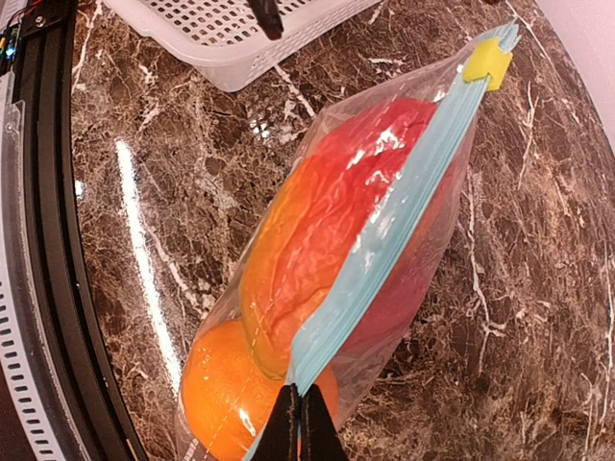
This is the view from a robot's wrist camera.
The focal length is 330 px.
Rotate the picture 90 degrees clockwise. Does the food seen at <229, 398> end up above or below the yellow zip slider seen at <487, 60>?
Answer: Above
Numbering them 1 and 2 from the right in this photo, which gets number 1, the food seen at <229, 398> or the light blue zip strip seen at <385, 235>?
Answer: The light blue zip strip
A vertical partition drawn in the image halfway between the light blue zip strip seen at <385, 235> and the yellow zip slider seen at <487, 60> splits the picture in two. Which part holds the light blue zip strip seen at <385, 235>: right or left?
Answer: Left
If the image were displayed upside down on a monitor, which of the food seen at <229, 398> or the light blue zip strip seen at <385, 235> would a viewer see further up the screen?
Answer: The food
